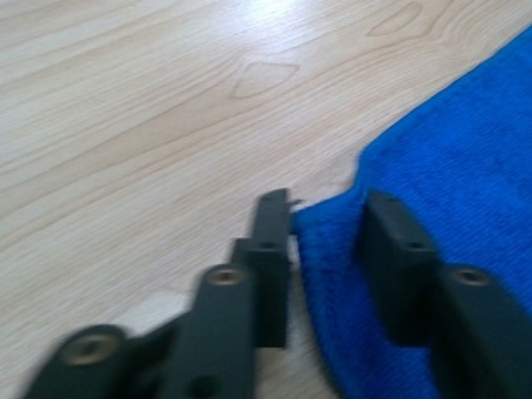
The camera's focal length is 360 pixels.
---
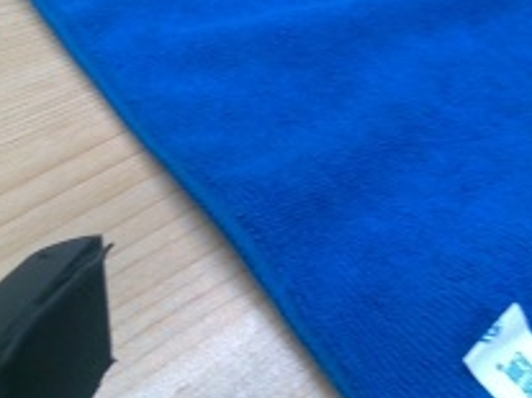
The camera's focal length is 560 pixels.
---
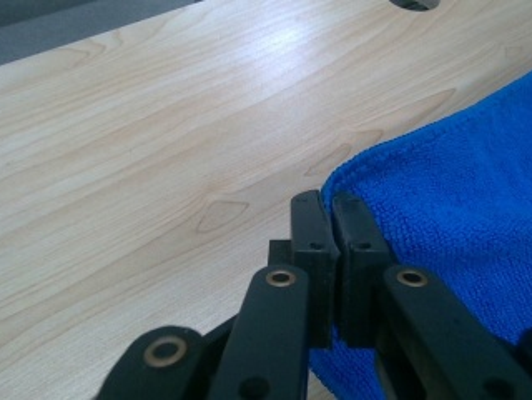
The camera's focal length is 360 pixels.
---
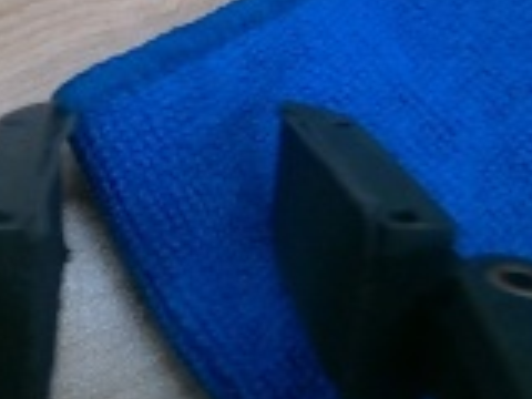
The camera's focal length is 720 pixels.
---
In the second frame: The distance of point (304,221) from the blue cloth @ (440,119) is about 2.6 inches.
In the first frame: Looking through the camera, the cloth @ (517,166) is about 4.3 inches away.
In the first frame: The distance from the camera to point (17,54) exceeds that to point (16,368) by 2.0 inches.
